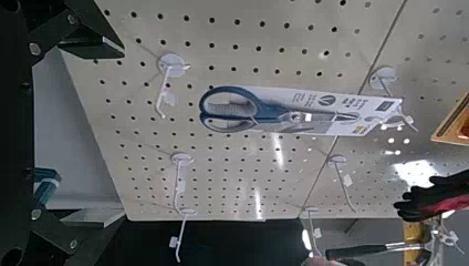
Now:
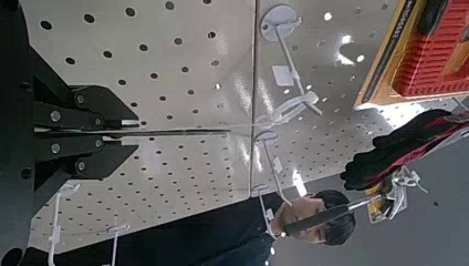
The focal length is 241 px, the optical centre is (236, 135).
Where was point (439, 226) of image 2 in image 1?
out of view
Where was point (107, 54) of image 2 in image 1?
[277, 72]
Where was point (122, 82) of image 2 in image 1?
hidden
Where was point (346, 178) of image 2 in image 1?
[401, 207]
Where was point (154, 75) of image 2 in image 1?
hidden
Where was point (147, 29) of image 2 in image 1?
[307, 63]
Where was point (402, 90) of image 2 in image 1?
[467, 133]
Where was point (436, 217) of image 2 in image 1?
out of view
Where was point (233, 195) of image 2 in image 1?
[287, 210]
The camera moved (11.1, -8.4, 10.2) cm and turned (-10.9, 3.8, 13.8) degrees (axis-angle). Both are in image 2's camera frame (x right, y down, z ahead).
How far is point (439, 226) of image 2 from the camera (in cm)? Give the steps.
Same point in image 1: out of view, so can't triangulate
Estimated depth ≈ 154.0 cm
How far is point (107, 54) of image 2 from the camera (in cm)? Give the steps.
Same point in image 1: (277, 72)
Lens distortion: small
Corrected for the turn = (277, 72) rotated by (10.9, -3.8, -13.8) degrees = (240, 14)
Disparity in x = 240 - 107 = 133 px
Pixels from centre = 240 - 236 = 4 px
Depth = (focal length · move right - pixels from centre · move ahead) / disparity = (241 · 11.1 - 4 · 10.2) / 133 = (2675.1 - 40.8) / 133 = 2634.3 / 133 = 19.8 cm
